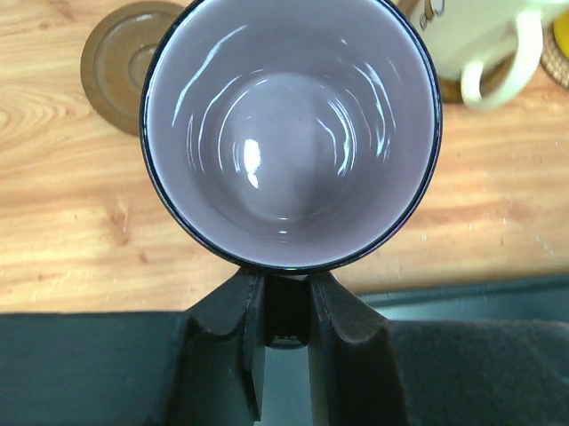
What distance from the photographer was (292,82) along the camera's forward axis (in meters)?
0.134

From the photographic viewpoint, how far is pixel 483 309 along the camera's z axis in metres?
0.269

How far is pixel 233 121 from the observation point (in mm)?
137

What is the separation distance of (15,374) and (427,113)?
11.3 cm

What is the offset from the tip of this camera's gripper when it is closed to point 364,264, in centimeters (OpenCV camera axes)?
(5.9, 1.9, 12.0)

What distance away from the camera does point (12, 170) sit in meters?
0.262

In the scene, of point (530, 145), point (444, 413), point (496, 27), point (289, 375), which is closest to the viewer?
point (444, 413)

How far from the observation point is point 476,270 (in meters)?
0.273

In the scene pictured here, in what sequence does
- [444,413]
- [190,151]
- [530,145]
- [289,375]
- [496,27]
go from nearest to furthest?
[444,413], [190,151], [496,27], [289,375], [530,145]

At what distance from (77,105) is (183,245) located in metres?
0.139

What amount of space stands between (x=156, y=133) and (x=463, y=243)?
9.87 inches

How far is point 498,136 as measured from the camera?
0.934 feet

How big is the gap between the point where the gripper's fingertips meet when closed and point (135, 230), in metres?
0.163

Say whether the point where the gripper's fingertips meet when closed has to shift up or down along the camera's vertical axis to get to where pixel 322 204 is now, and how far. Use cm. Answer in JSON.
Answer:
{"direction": "up", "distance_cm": 2.3}

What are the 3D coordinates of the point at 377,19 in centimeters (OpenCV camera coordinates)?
(2.7, -6.1, 10.7)

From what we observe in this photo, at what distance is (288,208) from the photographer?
0.145 metres

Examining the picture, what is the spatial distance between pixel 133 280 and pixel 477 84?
0.297 metres

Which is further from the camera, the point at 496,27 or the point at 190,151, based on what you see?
the point at 496,27

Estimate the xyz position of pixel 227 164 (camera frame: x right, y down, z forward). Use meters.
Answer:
(-0.025, -0.021, 0.139)

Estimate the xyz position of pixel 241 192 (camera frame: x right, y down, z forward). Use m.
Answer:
(-0.020, -0.010, 0.142)

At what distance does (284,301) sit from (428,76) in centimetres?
8.6

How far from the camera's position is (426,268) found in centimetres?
27.1

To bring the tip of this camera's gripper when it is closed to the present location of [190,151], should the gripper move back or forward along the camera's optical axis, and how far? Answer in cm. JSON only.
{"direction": "back", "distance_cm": 2.7}

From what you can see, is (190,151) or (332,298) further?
(190,151)

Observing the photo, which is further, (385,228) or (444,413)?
(385,228)

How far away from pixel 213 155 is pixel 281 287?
57 mm

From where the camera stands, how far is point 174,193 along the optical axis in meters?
0.106
